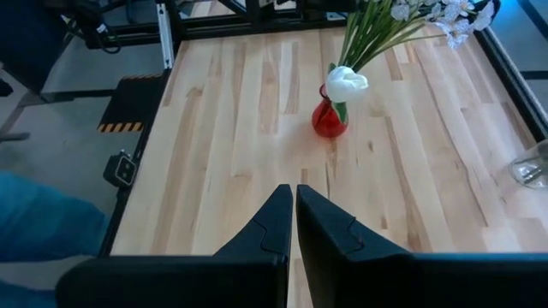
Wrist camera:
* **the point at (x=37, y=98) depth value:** 205.2 centimetres
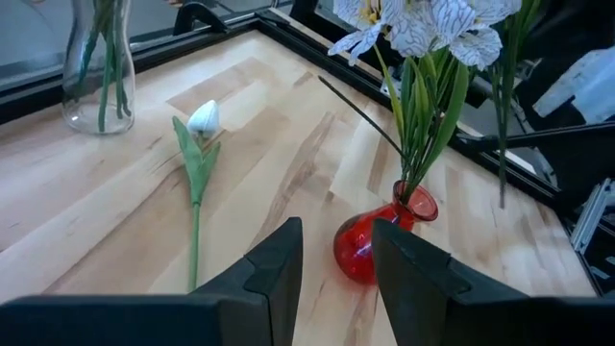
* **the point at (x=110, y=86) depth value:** 27.0 centimetres
